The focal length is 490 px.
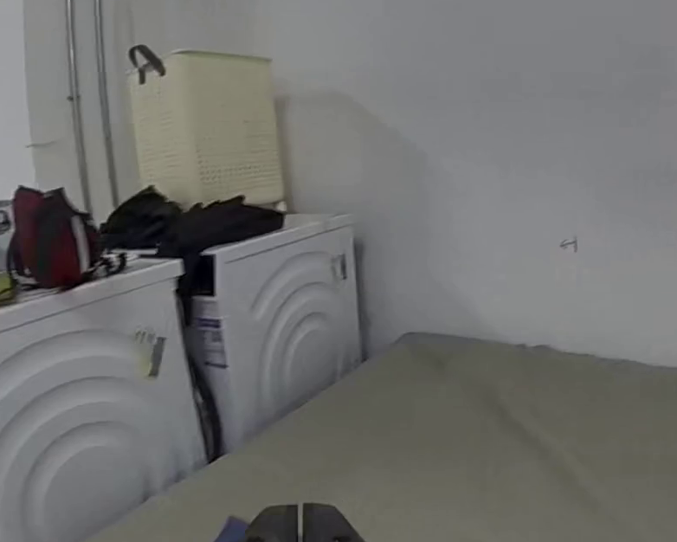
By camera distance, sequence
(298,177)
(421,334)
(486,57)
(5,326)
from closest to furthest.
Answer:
(5,326) → (486,57) → (421,334) → (298,177)

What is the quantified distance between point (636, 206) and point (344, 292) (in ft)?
2.585

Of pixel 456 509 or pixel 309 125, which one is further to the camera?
pixel 309 125

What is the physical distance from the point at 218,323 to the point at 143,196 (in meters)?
0.394

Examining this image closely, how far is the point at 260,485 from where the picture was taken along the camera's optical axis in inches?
28.15

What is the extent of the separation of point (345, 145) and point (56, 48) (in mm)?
1073

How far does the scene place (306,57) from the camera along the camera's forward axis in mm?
1420

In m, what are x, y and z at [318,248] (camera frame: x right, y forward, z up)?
(-0.051, 1.255, 0.059)

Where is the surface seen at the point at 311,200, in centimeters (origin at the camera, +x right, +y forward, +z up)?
(-8.4, 153.3, 22.1)

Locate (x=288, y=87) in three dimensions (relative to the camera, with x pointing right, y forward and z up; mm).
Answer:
(-150, 1479, 579)

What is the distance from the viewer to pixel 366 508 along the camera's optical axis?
0.642m

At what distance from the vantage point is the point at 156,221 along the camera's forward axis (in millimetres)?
998

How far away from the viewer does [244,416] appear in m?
1.028

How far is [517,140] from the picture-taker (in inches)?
44.91

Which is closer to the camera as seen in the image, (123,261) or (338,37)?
(123,261)

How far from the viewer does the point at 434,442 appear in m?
0.796

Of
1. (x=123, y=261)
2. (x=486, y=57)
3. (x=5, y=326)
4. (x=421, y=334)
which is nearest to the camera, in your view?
(x=5, y=326)

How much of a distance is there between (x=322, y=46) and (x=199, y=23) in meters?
0.553

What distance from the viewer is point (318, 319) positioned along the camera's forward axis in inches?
49.60

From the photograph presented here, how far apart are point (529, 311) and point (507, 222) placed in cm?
23.2

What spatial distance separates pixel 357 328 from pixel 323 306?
0.205 m

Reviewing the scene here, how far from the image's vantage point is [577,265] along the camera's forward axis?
1.119 m

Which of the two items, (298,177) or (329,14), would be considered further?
(298,177)
